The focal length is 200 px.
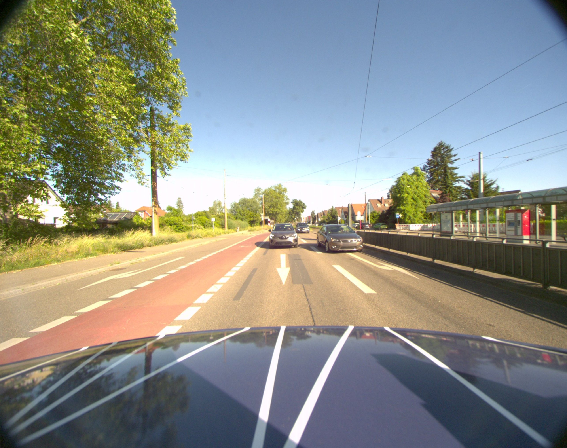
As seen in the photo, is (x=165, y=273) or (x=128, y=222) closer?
(x=165, y=273)

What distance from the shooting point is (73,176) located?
39.6ft

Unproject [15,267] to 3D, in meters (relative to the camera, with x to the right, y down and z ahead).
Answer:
(-9.18, 1.50, 6.87)

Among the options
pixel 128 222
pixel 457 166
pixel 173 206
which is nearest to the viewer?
pixel 128 222

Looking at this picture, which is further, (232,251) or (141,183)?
(141,183)

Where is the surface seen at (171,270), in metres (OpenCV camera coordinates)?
(-4.30, 1.79, 7.70)

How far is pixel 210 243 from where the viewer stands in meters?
18.1

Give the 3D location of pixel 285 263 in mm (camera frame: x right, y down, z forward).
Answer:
(102, 1664, 8461)

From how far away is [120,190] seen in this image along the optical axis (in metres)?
13.4

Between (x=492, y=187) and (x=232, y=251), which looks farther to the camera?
(x=492, y=187)

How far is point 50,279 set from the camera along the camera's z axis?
6.40 metres

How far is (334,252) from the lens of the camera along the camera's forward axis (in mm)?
11014

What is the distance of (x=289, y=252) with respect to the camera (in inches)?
450

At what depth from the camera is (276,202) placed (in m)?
77.3

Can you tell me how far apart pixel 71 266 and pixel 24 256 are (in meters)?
1.40

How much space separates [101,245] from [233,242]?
931 centimetres

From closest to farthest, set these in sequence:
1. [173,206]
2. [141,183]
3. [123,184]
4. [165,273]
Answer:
[165,273], [123,184], [141,183], [173,206]

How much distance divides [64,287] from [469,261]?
1169 cm

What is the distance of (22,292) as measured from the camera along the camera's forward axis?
5266 millimetres

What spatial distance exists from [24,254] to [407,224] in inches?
1700

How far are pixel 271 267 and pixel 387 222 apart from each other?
48.9 meters

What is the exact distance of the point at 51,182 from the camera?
12.5 m

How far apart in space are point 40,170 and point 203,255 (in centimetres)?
692
